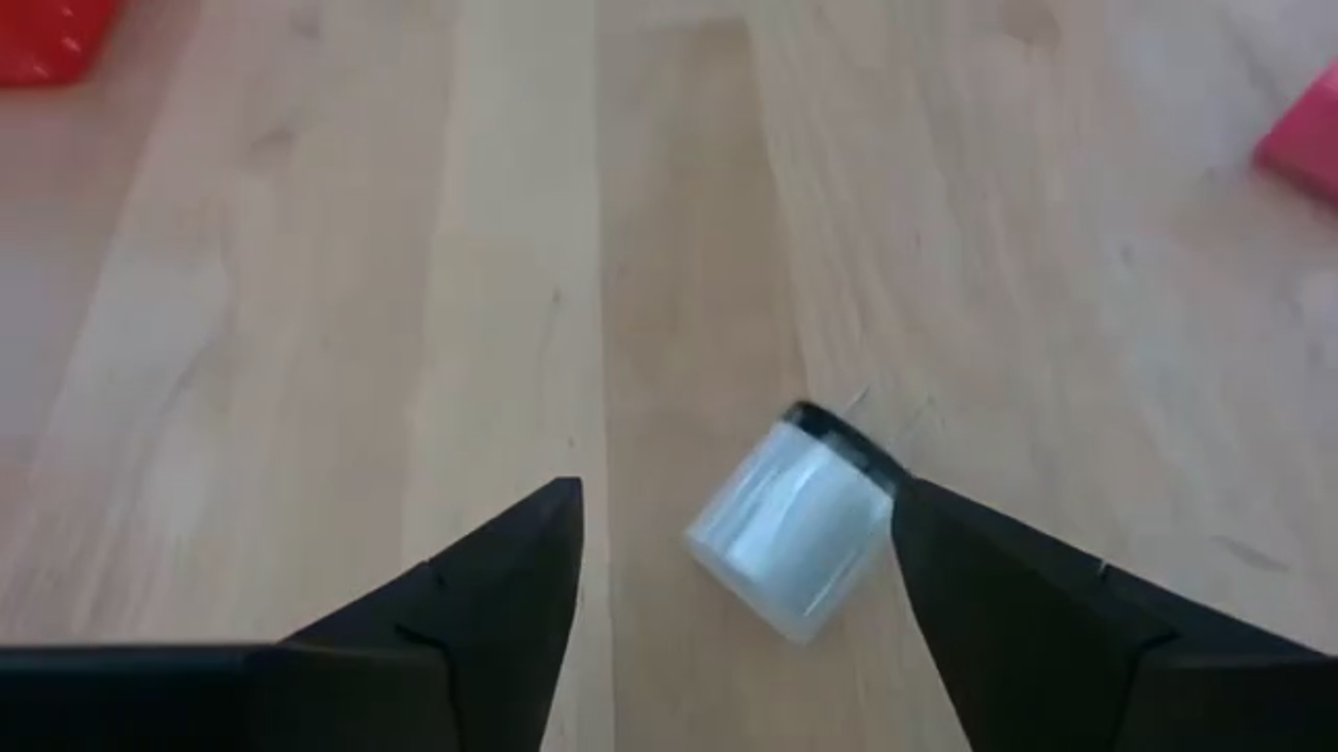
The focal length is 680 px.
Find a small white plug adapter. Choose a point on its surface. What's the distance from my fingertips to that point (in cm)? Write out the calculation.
Where the fingertips would meet: pixel (737, 501), depth ≈ 11.0 cm
Small white plug adapter: pixel (793, 529), depth ≈ 11.6 cm
Ahead = object depth - fingertip depth = 11.6 - 11.0 = 0.6 cm
Right of the fingertips ≈ 1.0 cm
Down from the fingertips ≈ 0.6 cm
Distance = √(ahead² + right² + down²) = √(0.6² + 1.0² + 0.6²) = 1.3 cm
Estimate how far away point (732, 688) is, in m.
0.131
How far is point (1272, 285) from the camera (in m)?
0.159
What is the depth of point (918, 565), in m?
0.098
